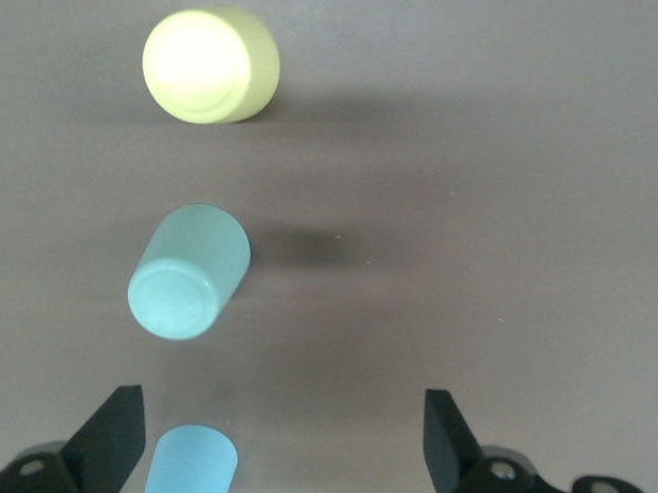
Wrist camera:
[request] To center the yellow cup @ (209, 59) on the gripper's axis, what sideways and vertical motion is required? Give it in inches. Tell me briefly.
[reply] Shift 1.8 in to the left and 5.3 in up.
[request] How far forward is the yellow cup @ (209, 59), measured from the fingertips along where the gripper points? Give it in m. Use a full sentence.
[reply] The axial distance from the jaws to the yellow cup @ (209, 59) is 0.095 m.
